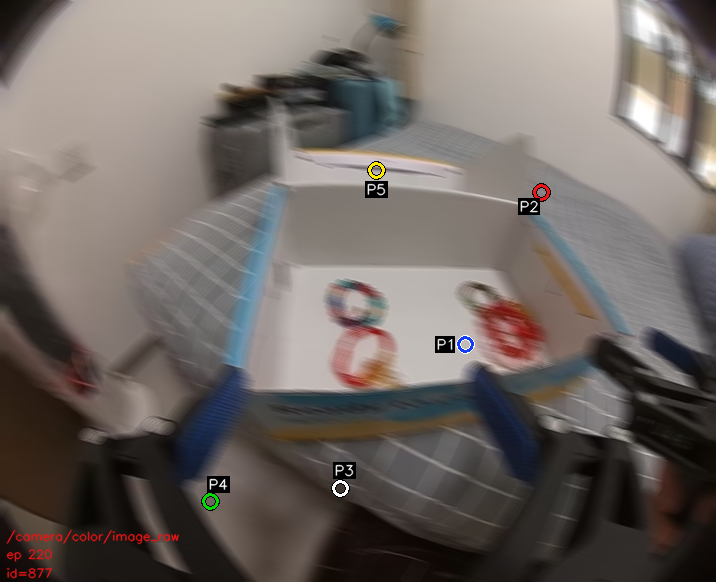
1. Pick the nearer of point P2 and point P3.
point P3
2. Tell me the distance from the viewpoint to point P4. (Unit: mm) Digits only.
523
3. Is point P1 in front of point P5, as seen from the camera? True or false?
True
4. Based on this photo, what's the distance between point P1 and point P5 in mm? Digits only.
375
